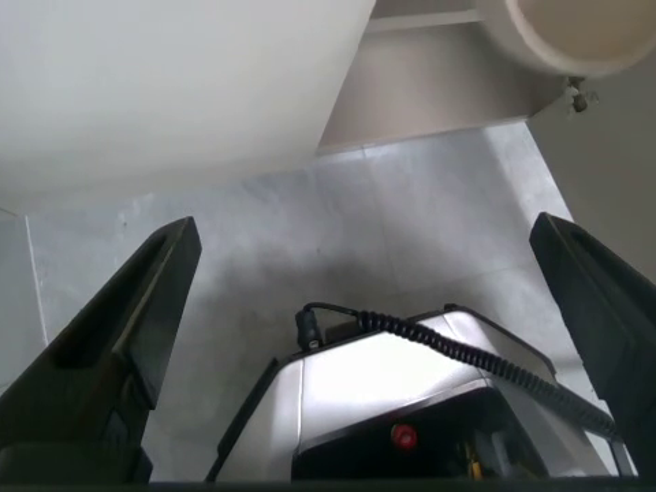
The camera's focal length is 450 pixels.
Could you estimate how far pixel x=219, y=190 is from the camera?
Answer: Approximately 724 mm.
Could you estimate how far pixel x=629, y=94 is from the camera?
Answer: Approximately 541 mm.
Could you estimate how far pixel x=480, y=301 is from the camera?
Answer: Approximately 785 mm.
Could you estimate how far pixel x=175, y=457 is from the camera?
Answer: Approximately 661 mm.
Could you estimate how far pixel x=200, y=25 is from the camera?
Answer: Approximately 283 mm.
